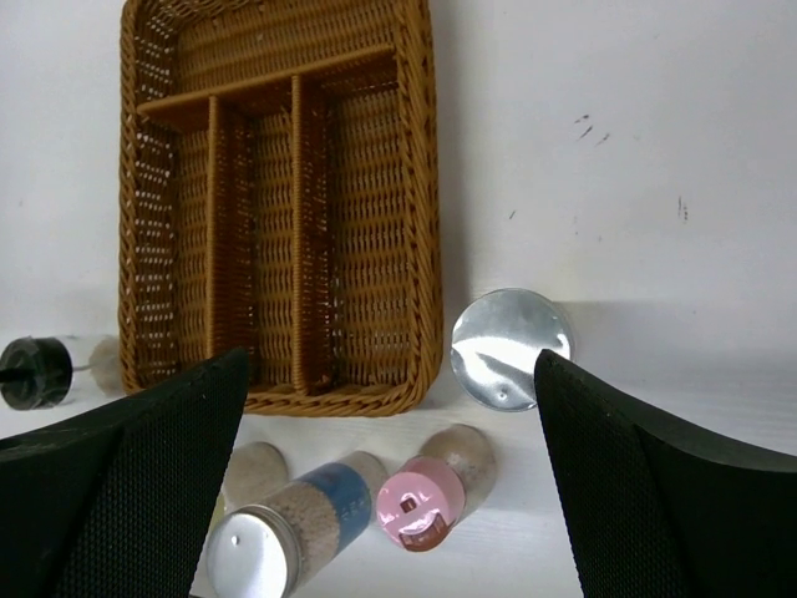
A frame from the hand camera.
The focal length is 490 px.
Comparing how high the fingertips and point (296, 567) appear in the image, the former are higher.
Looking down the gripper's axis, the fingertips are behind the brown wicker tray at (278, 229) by 24.8 cm.
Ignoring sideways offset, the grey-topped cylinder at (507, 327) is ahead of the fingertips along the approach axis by 5.4 cm.
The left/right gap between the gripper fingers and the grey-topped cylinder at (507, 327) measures 5.1 cm right.
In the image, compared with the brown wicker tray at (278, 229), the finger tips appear lower.
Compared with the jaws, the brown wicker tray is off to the left.
